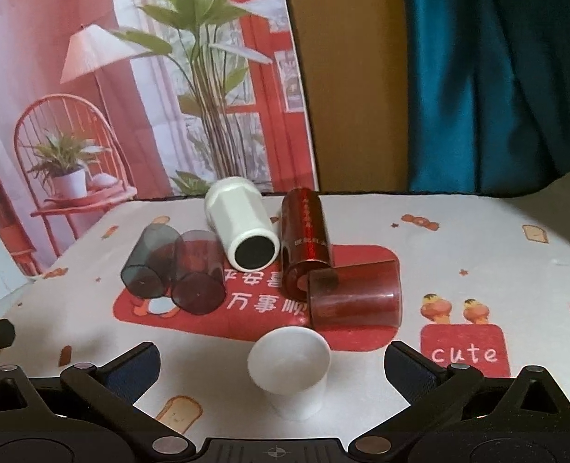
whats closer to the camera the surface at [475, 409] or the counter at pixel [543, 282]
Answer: the surface at [475, 409]
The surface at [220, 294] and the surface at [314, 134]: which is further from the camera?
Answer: the surface at [314, 134]
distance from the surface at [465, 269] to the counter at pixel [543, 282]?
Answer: ~0.109 meters
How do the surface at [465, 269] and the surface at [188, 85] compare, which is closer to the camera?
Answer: the surface at [465, 269]
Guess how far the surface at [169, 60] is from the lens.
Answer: ~0.687 meters
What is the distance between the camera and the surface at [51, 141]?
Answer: ~0.800 meters
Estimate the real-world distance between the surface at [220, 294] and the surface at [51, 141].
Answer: ~0.797 meters
